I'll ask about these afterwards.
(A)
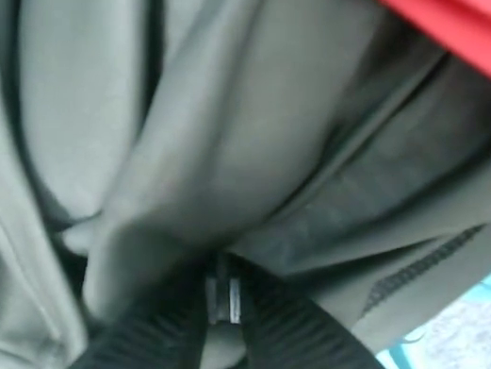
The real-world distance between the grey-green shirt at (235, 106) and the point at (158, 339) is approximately 2.8 inches.
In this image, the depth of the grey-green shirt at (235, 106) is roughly 4.7 inches.
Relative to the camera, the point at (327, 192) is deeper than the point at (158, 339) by 0.9 inches.
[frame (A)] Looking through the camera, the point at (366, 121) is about 5.3 inches away.
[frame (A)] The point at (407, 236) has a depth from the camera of 5.3 inches.
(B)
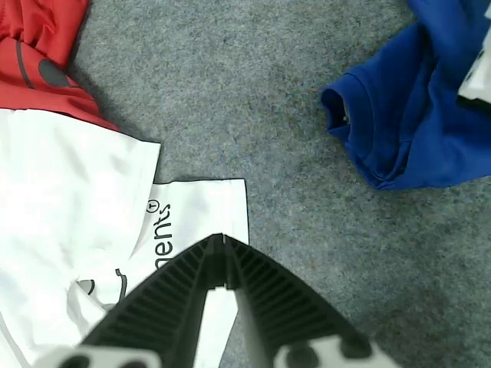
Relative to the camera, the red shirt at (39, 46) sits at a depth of 11.8 inches.
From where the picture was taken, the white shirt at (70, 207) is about 10.2 inches away.
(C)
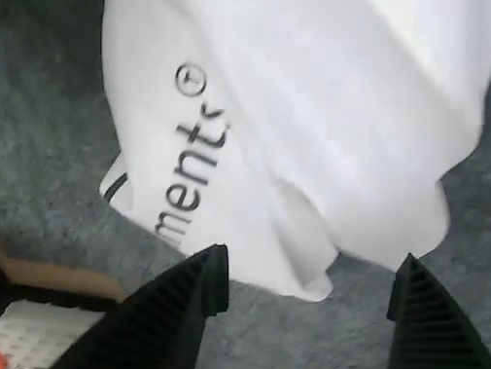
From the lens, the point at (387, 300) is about 9.5 inches away.
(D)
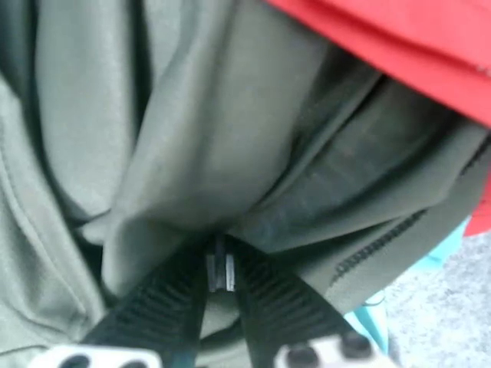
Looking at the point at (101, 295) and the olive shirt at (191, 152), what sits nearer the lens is the olive shirt at (191, 152).
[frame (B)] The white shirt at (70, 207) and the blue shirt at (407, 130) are 9.9 inches apart.
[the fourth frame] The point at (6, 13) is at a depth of 4.4 inches.
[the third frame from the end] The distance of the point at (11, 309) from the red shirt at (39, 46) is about 8.5 inches.
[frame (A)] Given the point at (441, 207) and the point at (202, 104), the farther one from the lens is the point at (441, 207).
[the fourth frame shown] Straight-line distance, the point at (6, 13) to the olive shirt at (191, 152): 3.0 inches.
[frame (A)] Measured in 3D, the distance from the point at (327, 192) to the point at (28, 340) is 4.8 inches.
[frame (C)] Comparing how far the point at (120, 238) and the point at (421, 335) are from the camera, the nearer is the point at (421, 335).
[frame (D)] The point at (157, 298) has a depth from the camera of 5.0 inches.
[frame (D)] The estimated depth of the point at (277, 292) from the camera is 5.1 inches.
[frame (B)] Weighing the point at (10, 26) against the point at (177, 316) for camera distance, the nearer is the point at (177, 316).
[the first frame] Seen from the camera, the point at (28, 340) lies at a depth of 6.3 inches.
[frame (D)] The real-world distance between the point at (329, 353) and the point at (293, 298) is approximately 1.1 inches.
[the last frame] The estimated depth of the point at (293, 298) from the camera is 4.9 inches.
